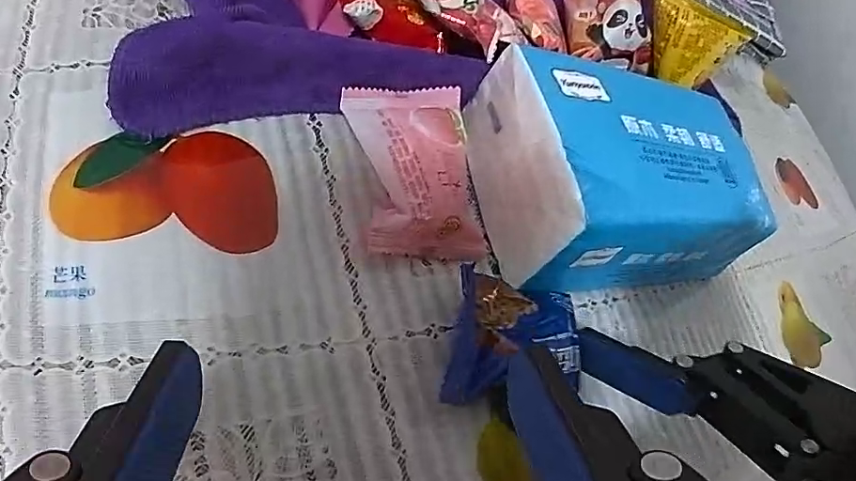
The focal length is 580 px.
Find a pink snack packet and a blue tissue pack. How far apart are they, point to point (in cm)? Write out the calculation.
Pink snack packet: at (409, 133), depth ≈ 22.3 cm
Blue tissue pack: at (607, 176), depth ≈ 19.8 cm
Difference in the image plane ≈ 7.4 cm
Depth difference = 22.3 − 19.8 = 2.5 cm
Distance = √(difference in the image plane² + depth difference²) = √(7.4² + 2.5²) = 7.8 cm
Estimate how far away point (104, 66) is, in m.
0.22
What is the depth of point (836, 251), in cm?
37.0
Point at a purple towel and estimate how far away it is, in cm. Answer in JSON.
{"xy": [247, 57], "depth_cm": 20.5}
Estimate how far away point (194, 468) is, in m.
0.15
